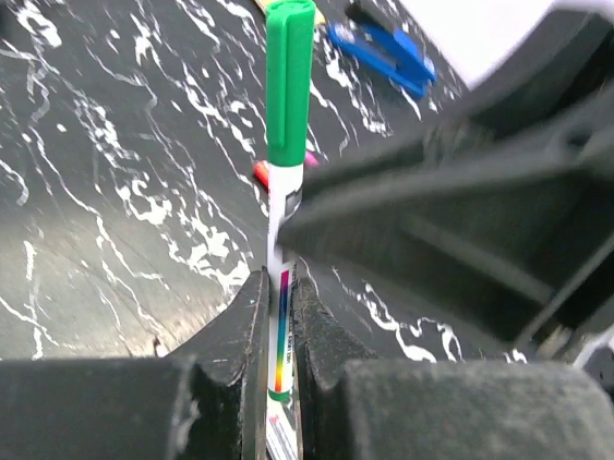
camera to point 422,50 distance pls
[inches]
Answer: approximately 25.4 inches
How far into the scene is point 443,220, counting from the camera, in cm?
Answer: approximately 12.5 centimeters
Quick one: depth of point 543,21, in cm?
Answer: approximately 15.1 centimeters
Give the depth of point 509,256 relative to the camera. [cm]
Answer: approximately 13.3 centimeters
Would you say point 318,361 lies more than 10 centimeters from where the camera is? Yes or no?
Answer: no
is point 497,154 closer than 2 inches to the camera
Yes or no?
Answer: no
